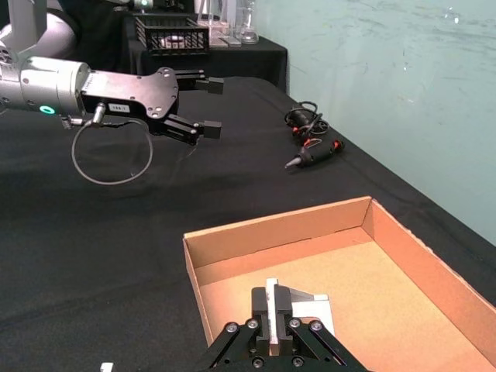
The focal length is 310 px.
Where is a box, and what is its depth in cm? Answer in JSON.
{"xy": [407, 315], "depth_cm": 25.6}
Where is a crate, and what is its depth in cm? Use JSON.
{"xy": [167, 34], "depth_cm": 101.8}
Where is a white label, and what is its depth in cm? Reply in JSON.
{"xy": [114, 108], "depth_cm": 32.4}
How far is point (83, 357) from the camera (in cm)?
21.5
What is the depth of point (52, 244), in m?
0.299
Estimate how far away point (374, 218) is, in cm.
32.4
